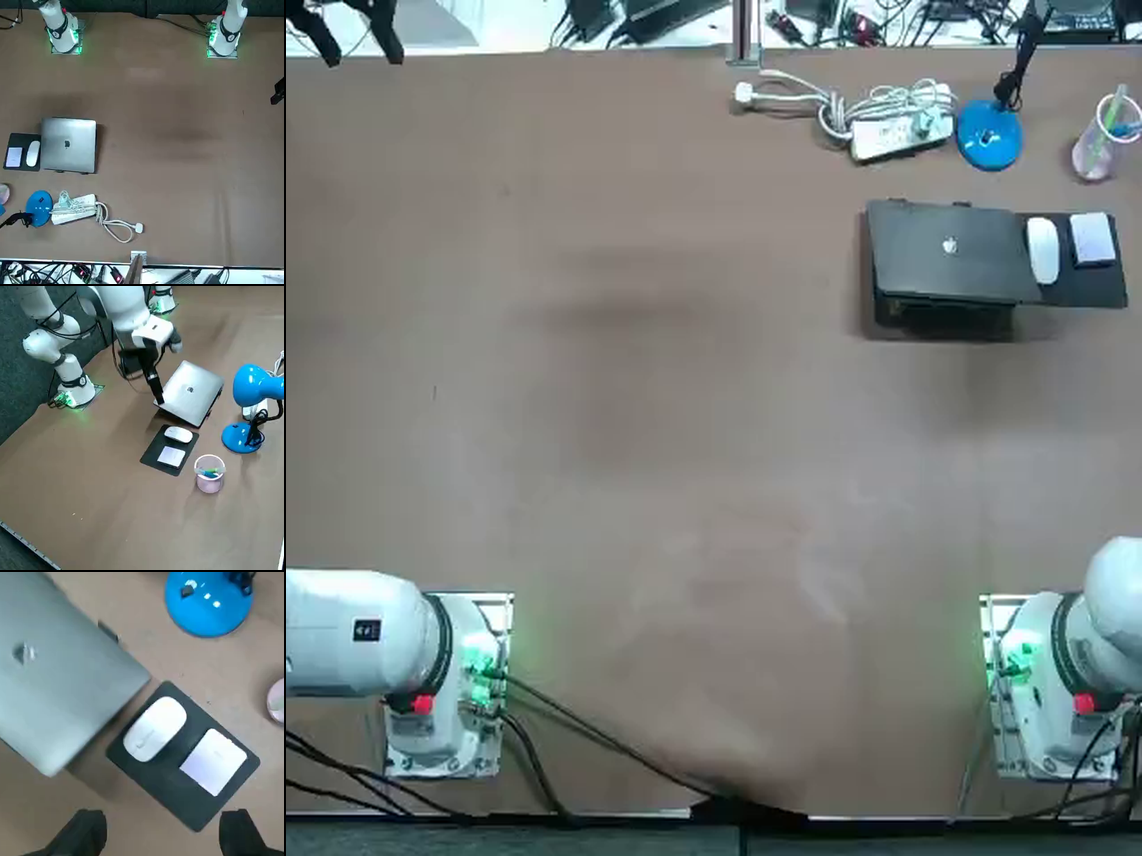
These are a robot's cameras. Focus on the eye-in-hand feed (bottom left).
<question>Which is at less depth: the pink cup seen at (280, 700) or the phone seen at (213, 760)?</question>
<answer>the pink cup</answer>
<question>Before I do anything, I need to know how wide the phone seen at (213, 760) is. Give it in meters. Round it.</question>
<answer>roughly 0.07 meters</answer>
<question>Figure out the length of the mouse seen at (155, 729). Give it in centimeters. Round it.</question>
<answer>roughly 11 centimeters</answer>
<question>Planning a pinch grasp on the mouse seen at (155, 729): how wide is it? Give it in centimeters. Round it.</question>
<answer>roughly 5 centimeters</answer>
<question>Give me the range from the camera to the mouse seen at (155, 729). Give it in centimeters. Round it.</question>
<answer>roughly 39 centimeters</answer>
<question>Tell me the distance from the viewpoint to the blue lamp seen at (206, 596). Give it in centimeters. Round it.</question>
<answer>roughly 40 centimeters</answer>
